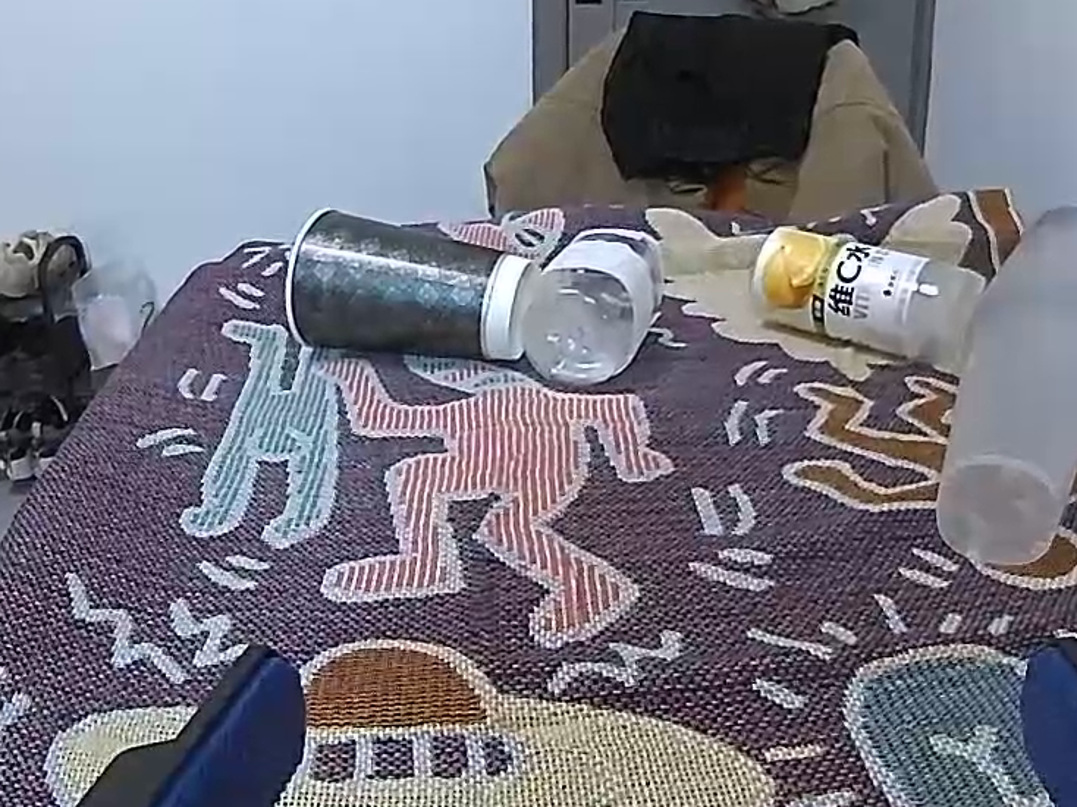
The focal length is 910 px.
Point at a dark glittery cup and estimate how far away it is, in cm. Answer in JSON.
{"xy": [361, 282], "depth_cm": 49.9}
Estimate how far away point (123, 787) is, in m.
0.076
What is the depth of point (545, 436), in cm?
45.4
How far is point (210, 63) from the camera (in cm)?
161.4
